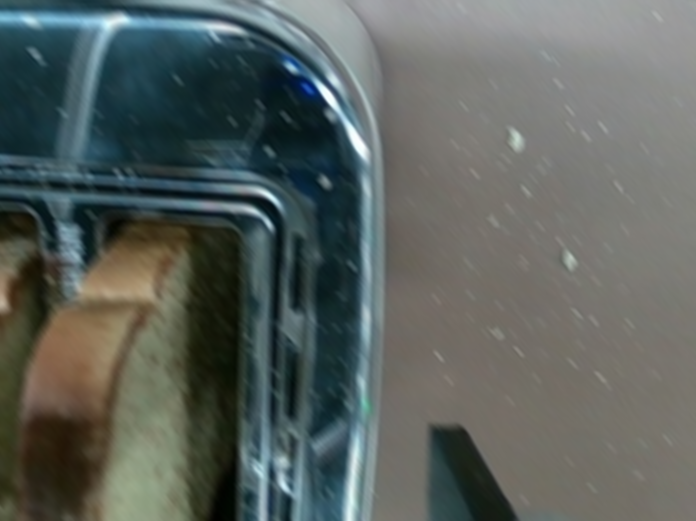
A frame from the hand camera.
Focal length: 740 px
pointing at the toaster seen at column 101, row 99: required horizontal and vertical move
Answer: Adjust 0.027 meters left and 0.076 meters up.
